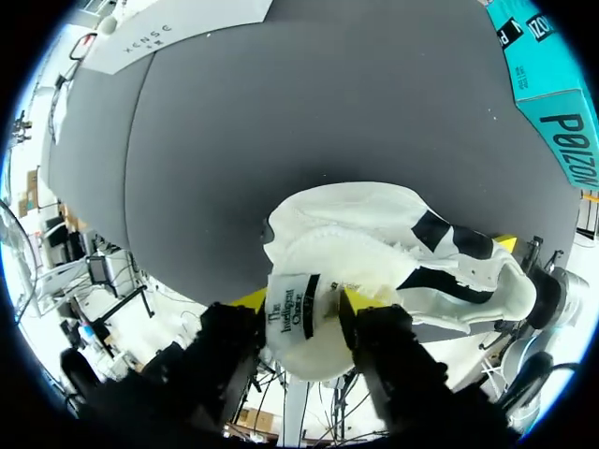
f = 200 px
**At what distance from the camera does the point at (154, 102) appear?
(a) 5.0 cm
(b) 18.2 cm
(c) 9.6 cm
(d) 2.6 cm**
(b)

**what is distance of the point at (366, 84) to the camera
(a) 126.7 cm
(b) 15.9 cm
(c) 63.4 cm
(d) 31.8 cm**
(b)

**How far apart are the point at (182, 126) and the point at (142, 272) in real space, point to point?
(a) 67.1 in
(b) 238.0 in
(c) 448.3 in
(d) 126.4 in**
(a)

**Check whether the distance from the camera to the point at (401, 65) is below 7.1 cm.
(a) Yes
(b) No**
(b)

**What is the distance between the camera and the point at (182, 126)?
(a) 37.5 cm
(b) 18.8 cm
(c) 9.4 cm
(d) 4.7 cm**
(b)

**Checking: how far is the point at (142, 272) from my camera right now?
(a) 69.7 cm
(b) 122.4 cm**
(b)

